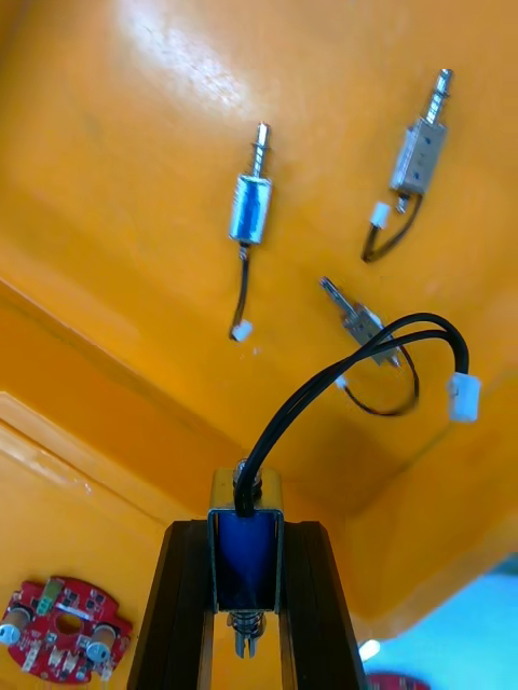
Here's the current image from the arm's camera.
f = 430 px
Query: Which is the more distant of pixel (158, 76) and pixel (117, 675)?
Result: pixel (117, 675)
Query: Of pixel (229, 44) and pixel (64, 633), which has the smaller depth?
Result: pixel (229, 44)
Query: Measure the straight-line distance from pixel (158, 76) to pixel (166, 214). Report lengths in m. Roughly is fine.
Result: 0.06
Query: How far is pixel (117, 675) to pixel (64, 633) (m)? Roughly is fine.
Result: 0.06
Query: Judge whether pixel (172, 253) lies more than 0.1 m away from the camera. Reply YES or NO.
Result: YES
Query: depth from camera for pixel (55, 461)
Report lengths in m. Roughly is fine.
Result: 0.19
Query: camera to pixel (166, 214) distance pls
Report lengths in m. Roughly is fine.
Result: 0.22
